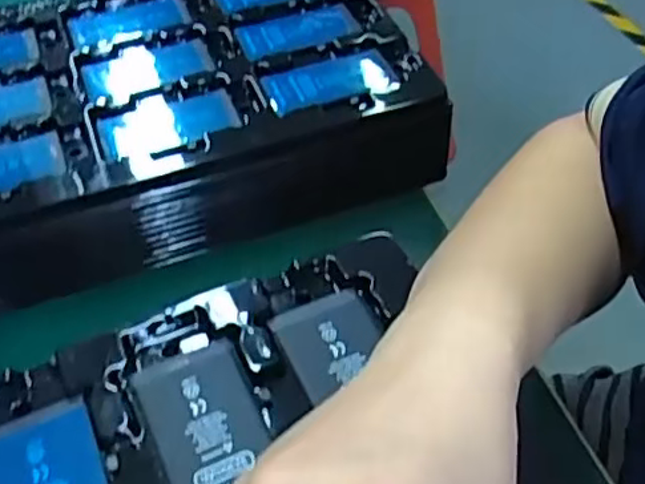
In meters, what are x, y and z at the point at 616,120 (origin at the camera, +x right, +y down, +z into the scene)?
(0.135, -0.056, 0.342)

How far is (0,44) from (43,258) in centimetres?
18.1

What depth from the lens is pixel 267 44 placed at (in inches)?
20.99

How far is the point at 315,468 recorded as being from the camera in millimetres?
191

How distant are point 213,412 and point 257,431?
0.066 feet

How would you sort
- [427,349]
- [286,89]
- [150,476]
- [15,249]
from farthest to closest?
1. [286,89]
2. [15,249]
3. [150,476]
4. [427,349]

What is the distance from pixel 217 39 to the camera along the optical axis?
54.0 cm

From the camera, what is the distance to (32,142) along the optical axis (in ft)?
1.568

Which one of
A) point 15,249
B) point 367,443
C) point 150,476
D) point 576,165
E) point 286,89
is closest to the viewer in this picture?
point 367,443

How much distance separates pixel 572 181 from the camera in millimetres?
331

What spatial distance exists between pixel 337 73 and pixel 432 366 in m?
0.323

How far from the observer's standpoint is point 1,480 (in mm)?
295

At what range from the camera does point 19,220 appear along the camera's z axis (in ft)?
1.452

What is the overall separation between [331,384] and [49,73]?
33.7 cm

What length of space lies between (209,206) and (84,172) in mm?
75

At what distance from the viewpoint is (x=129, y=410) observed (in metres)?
0.310

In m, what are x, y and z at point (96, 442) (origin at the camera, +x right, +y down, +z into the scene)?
(-0.088, 0.078, 0.300)

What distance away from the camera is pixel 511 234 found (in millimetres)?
288

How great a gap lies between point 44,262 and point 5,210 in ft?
0.127

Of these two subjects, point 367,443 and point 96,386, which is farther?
point 96,386

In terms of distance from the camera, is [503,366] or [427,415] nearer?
[427,415]

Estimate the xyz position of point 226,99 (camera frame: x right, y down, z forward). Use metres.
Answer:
(-0.062, -0.094, 0.505)

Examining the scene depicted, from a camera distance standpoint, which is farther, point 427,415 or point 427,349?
point 427,349
